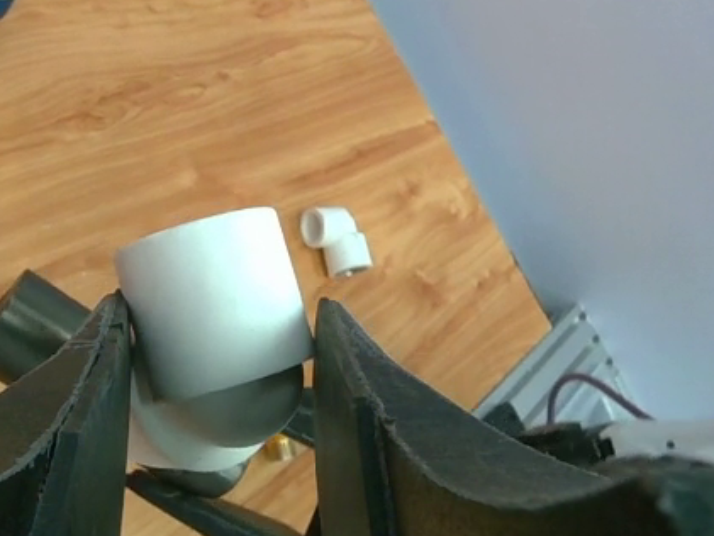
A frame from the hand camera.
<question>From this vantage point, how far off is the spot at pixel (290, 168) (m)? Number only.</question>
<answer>0.642</answer>
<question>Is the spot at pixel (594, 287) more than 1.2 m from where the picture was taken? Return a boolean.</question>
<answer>False</answer>
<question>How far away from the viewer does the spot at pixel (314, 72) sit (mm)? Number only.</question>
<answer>710</answer>
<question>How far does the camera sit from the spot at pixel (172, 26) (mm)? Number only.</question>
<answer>599</answer>
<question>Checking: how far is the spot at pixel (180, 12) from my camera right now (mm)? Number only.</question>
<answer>610</answer>
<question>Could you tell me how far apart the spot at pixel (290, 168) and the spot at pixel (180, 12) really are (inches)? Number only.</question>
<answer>6.6</answer>
